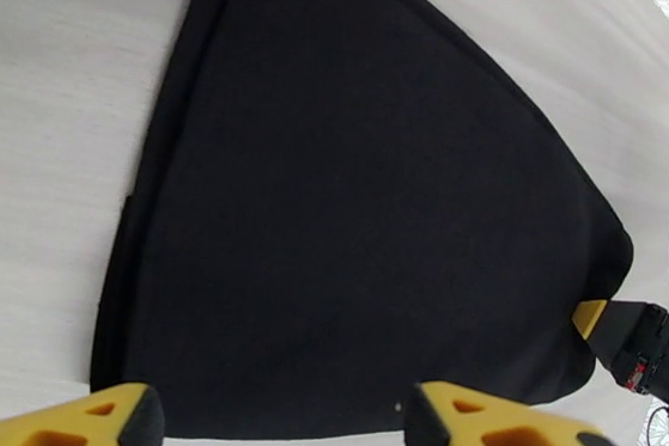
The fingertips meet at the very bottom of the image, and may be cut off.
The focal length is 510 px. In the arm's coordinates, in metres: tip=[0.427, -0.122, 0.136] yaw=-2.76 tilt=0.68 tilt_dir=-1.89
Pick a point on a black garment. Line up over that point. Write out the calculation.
Black garment: pixel (359, 220)
Spot straight below the gripper: (131, 297)
Error right in the picture ≈ 0.116 m
Error up in the picture ≈ 0.029 m
Picture right, in the arm's axes = (cos(yaw), sin(yaw)) = (cos(-2.76), sin(-2.76)) = (-0.928, -0.372)
Picture up, in the arm's axes = (-sin(yaw), cos(yaw)) = (0.372, -0.928)
Move = error right * picture right + error up * picture up = 0.116 * (-0.928, -0.372) + 0.029 * (0.372, -0.928) = (-0.097, -0.070) m
Target = tip + move = (0.427, -0.122) + (-0.097, -0.070) = (0.330, -0.192) m
Distance to move = sqrt((-0.097)^2 + (-0.070)^2) = 0.120 m
Lined up already (within 0.02 m)? 0.120 >= 0.02, so no
